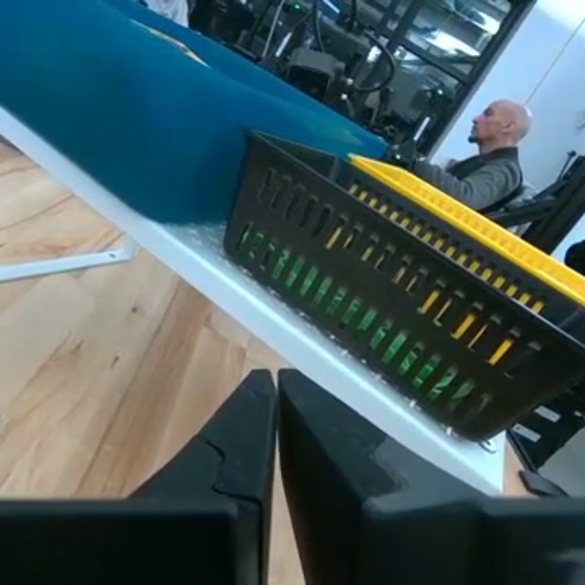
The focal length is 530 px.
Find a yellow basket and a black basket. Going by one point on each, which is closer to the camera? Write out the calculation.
Yellow basket: pixel (564, 281), depth ≈ 27.5 cm
Black basket: pixel (478, 351), depth ≈ 17.7 cm
Comparison: 17.7 < 27.5
Answer: black basket
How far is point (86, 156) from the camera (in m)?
0.240
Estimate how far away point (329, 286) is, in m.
0.206
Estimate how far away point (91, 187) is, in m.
0.246
